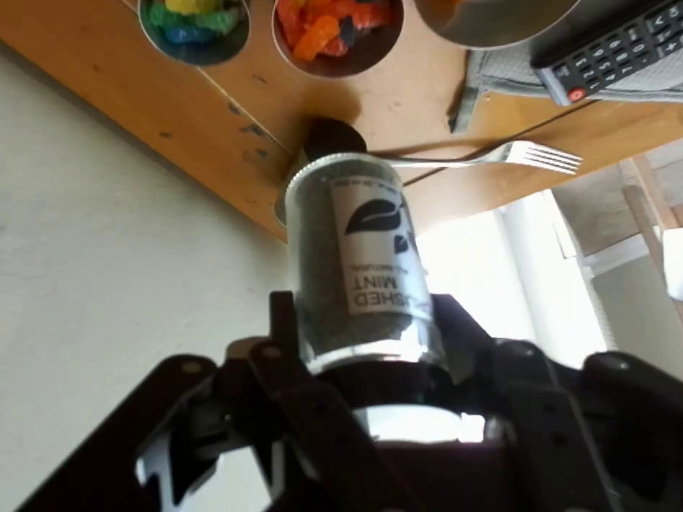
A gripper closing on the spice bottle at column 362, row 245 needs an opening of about 0.037 meters.
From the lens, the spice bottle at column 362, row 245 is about 0.148 meters away.
